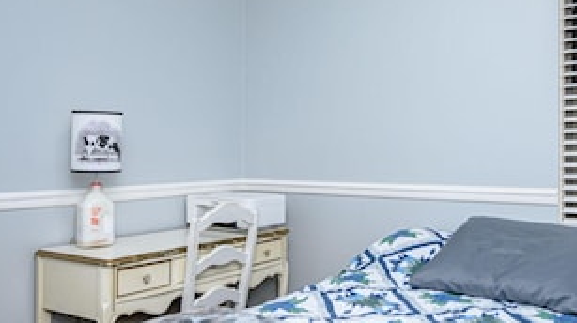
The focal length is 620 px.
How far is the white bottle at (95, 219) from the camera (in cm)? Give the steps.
Endpoints: (95, 182), (95, 247)
True span ≈ 27.9 cm
Span in pixels = 247 − 182 = 65 px
Distance from the camera = focal length × true span ÷ span in pixels = 620 × 27.9 ÷ 65 = 266.1 cm
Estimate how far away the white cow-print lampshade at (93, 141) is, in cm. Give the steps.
Endpoints: (96, 111), (96, 173)
True span ≈ 27.5 cm
Span in pixels = 173 − 111 = 62 px
Distance from the camera = focal length × true span ÷ span in pixels = 620 × 27.5 ÷ 62 = 275.0 cm
